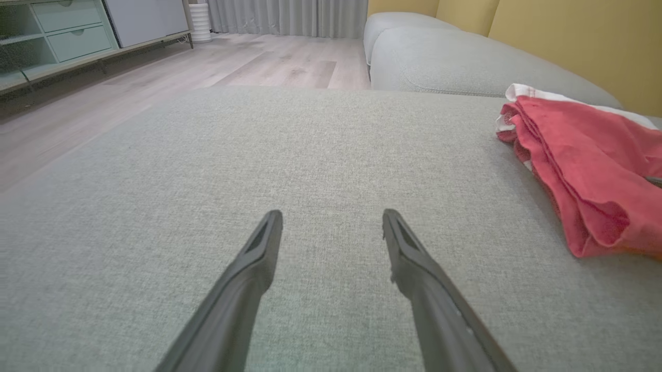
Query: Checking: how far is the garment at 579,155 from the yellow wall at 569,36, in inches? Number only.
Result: 39.8
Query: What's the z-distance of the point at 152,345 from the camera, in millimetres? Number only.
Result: 124
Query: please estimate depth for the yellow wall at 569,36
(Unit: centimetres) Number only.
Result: 79.2
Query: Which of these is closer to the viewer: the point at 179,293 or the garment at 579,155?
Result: point at 179,293
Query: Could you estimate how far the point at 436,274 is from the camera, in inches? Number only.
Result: 2.9
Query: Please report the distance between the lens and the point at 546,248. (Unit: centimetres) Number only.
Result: 16.3
